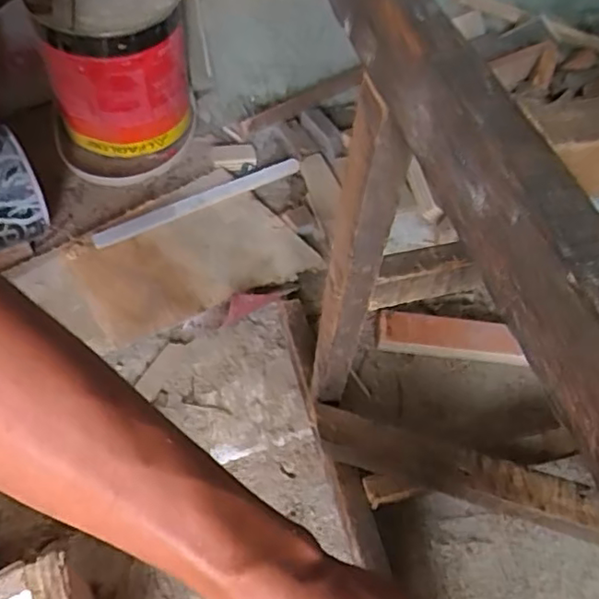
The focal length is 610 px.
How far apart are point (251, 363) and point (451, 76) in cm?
38.1

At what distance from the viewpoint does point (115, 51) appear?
1.895 feet

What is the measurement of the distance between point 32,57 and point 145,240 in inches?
11.95

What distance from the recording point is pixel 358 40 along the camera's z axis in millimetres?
249

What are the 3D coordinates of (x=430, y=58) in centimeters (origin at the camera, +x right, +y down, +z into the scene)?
(4.4, -8.1, 20.3)

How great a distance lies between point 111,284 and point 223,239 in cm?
11.6

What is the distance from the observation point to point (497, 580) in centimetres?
44.8

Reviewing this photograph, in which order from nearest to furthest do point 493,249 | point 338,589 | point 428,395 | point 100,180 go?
point 493,249
point 338,589
point 428,395
point 100,180

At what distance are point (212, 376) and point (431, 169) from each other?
0.36 metres

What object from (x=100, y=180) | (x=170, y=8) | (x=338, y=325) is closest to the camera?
(x=338, y=325)

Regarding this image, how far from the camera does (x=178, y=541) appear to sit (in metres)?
0.27

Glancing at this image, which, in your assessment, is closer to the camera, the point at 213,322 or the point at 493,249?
the point at 493,249

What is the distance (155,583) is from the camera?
426mm

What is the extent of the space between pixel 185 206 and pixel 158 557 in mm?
423

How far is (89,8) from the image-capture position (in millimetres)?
600

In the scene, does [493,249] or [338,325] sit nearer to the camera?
[493,249]

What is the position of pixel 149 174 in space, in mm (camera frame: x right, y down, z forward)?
(-164, -137, 664)

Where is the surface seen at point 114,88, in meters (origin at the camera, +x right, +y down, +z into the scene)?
(-0.187, -0.213, 0.614)

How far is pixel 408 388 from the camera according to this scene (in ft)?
1.75

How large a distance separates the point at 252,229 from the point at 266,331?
0.11 metres

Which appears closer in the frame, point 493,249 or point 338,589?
point 493,249

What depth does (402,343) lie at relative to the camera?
0.55 metres

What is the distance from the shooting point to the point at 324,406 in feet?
1.51
